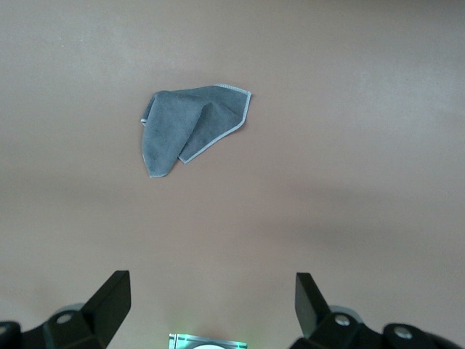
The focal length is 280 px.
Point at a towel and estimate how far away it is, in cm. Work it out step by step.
Pixel: (184, 121)
Edge pixels: (143, 136), (242, 124)
Apparent span = √((242 - 143)² + (136 - 124)²) = 100 px
Real span ≈ 20.3 cm
Distance from the camera = focal length · real span / apparent span = 280 · 20.3 / 100 = 56.8 cm
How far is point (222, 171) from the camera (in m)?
0.599
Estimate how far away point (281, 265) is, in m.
0.648
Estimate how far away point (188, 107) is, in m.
0.537
